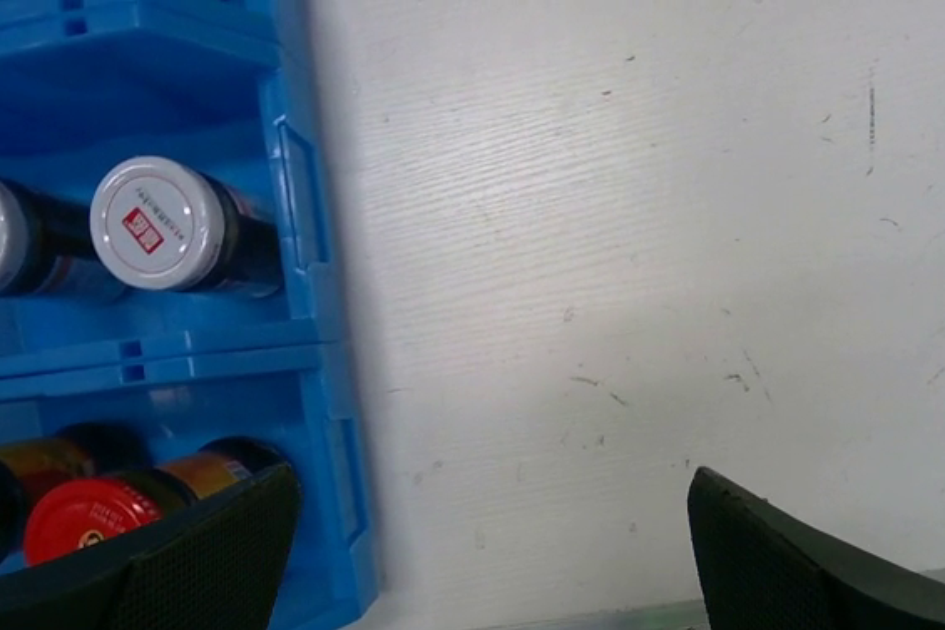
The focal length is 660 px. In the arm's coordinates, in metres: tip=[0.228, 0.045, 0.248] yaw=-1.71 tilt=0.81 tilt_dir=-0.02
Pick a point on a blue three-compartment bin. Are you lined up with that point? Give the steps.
Blue three-compartment bin: pixel (96, 82)
Where the gripper would land if lowered straight down: (562, 403)
Gap right in the picture: about -0.228 m
Gap up in the picture: about 0.162 m
Picture right, in the arm's axes = (cos(yaw), sin(yaw)) = (cos(-1.71), sin(-1.71)) = (-0.139, -0.990)
Picture up, in the arm's axes = (-sin(yaw), cos(yaw)) = (0.990, -0.139)
Move = gap right * picture right + gap up * picture up = -0.228 * (-0.139, -0.990) + 0.162 * (0.990, -0.139) = (0.192, 0.203) m
Target = tip + move = (0.228, 0.045) + (0.192, 0.203) = (0.420, 0.248) m
Distance to move = sqrt(0.192^2 + 0.203^2) = 0.279 m
Lined up (within 0.02 m)? 0.279 >= 0.02, so no
